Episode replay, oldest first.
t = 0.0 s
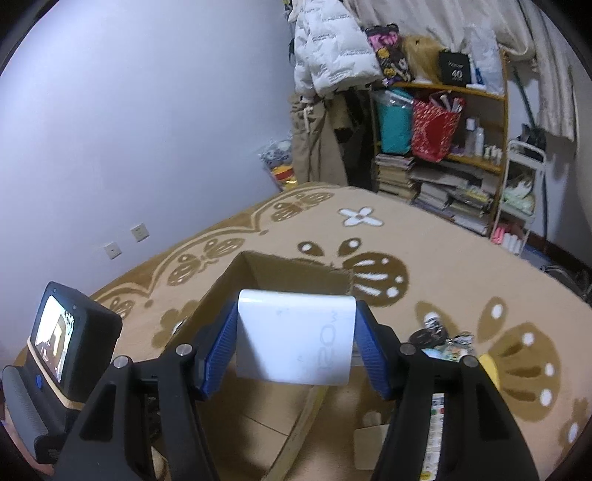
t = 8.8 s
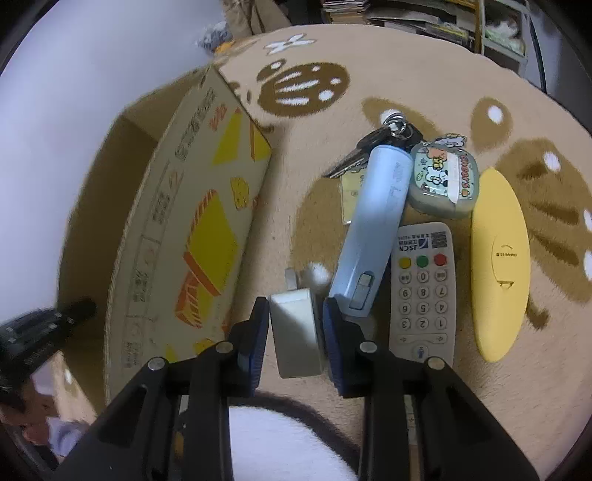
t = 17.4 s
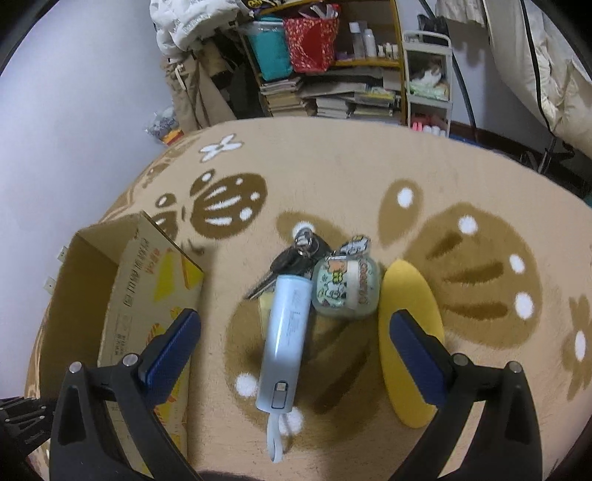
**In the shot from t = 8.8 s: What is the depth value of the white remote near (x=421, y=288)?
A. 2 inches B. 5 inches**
B

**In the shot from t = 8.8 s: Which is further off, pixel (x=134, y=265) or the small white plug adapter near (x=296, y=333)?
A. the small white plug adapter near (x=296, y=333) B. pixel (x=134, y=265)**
A

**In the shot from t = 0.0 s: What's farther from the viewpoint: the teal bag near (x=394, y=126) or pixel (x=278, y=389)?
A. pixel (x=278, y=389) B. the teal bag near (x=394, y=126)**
B

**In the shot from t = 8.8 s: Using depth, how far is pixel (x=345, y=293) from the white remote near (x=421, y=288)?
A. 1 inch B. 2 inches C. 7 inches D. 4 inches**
B

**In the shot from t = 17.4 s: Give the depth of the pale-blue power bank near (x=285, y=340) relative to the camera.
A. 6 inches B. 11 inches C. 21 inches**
A

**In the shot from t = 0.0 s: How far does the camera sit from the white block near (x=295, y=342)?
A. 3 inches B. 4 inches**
B

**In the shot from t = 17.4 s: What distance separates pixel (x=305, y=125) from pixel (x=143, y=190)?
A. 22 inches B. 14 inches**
B

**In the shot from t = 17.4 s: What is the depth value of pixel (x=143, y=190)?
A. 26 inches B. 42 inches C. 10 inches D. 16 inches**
D

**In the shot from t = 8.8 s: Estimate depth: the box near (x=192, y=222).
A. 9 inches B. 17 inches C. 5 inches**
C

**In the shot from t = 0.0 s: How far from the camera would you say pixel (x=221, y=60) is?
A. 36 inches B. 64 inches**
A

